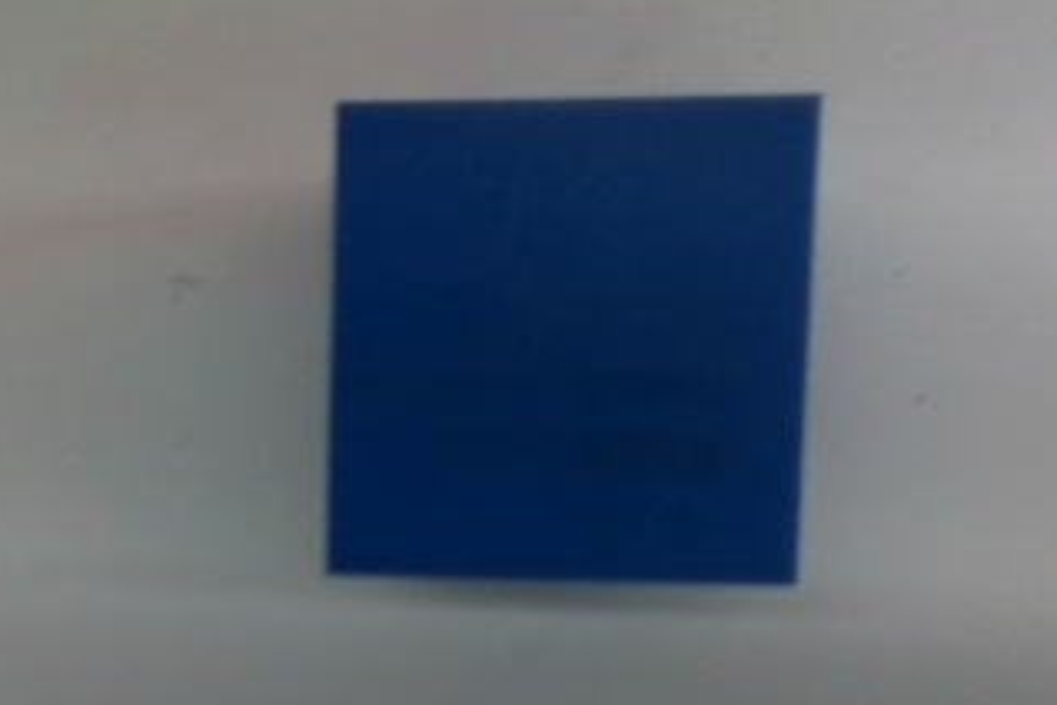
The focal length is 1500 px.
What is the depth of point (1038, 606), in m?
0.201
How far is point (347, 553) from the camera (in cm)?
16.6
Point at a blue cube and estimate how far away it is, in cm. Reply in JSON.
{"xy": [573, 267], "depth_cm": 15.5}
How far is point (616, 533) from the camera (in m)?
0.160
